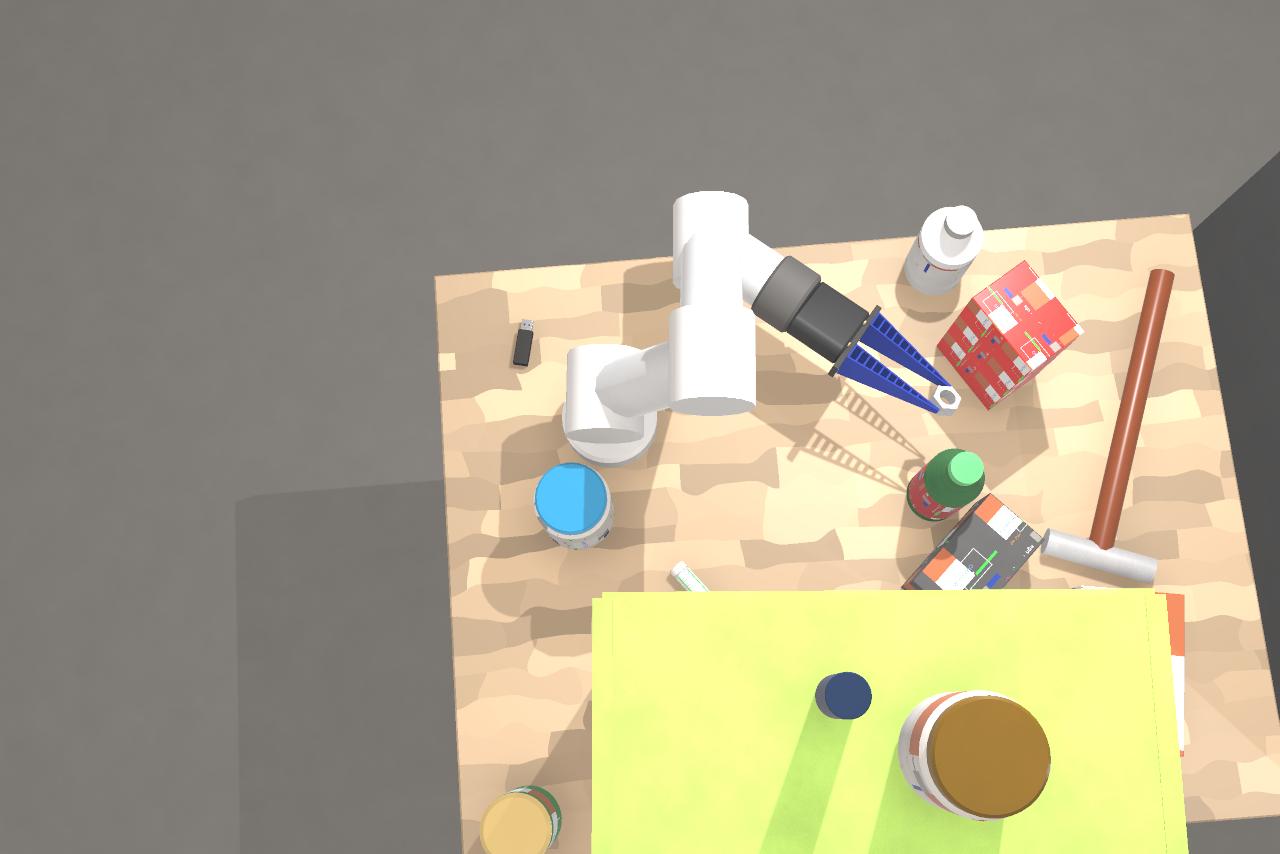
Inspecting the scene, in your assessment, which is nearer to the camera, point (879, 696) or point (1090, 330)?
point (879, 696)

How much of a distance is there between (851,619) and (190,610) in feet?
4.697

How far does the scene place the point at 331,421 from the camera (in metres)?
2.044

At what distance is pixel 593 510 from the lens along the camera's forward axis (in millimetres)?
1262

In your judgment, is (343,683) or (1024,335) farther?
(343,683)

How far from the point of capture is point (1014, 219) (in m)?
2.089

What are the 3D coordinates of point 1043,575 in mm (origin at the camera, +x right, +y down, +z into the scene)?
(414, 152, 1351)

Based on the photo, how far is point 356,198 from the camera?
2120mm

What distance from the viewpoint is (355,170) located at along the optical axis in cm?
213.0

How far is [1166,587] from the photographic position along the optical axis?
1.346 metres

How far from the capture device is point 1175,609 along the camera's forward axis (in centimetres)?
128.3

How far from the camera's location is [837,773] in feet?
2.615

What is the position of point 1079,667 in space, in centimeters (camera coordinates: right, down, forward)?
(26.9, 14.7, 80.7)

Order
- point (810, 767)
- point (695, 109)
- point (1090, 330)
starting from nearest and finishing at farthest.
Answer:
1. point (810, 767)
2. point (1090, 330)
3. point (695, 109)

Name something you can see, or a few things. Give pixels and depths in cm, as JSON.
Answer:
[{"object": "box", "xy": [978, 551], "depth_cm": 129.1}]

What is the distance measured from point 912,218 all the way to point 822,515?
0.873m

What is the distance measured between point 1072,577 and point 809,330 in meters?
0.382

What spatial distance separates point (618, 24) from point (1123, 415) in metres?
1.171
